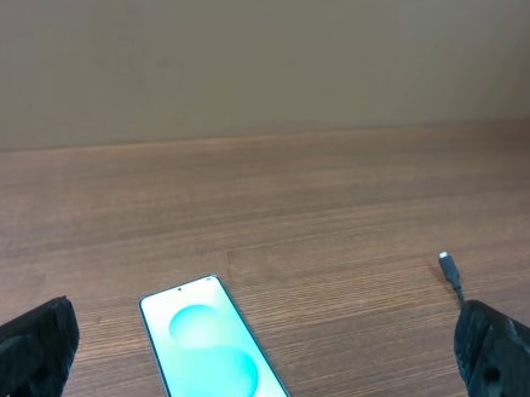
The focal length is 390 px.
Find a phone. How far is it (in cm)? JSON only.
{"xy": [212, 360], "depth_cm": 27.4}
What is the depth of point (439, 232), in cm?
43.0
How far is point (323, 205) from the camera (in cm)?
47.3
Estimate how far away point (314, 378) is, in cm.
27.3
